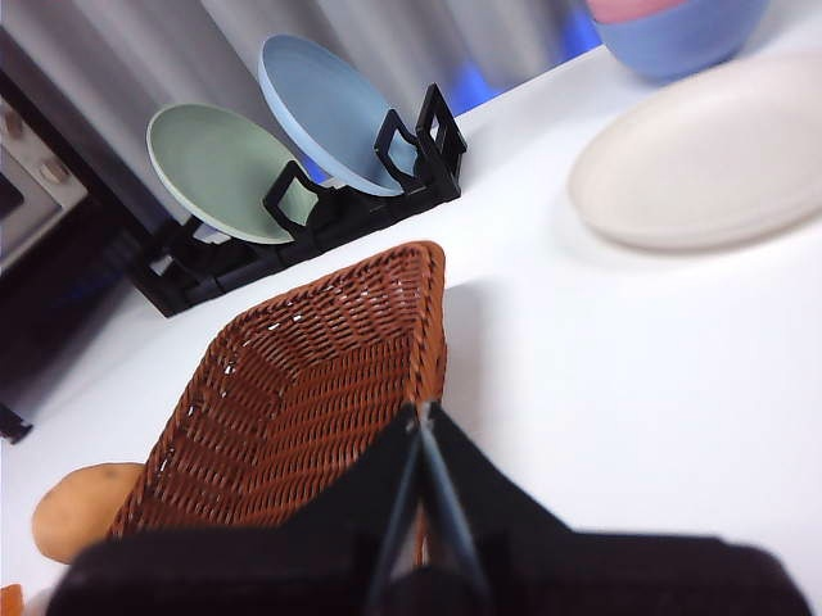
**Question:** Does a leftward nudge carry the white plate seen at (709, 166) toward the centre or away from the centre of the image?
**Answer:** toward the centre

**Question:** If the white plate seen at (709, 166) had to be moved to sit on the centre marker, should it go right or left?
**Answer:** left

